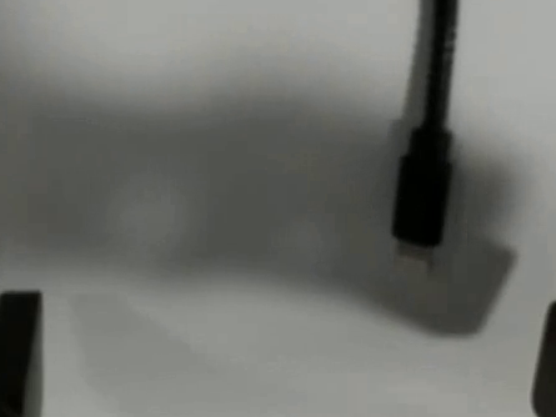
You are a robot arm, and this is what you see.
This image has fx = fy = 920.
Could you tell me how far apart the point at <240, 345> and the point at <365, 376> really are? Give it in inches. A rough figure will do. 1 inch
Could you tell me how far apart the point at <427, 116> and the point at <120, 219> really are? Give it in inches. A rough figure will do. 2 inches
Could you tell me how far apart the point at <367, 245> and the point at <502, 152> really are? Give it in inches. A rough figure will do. 1 inch
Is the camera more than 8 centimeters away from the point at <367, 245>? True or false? true
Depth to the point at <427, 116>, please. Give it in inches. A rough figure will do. 6 inches
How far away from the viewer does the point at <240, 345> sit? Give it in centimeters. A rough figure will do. 19 centimeters
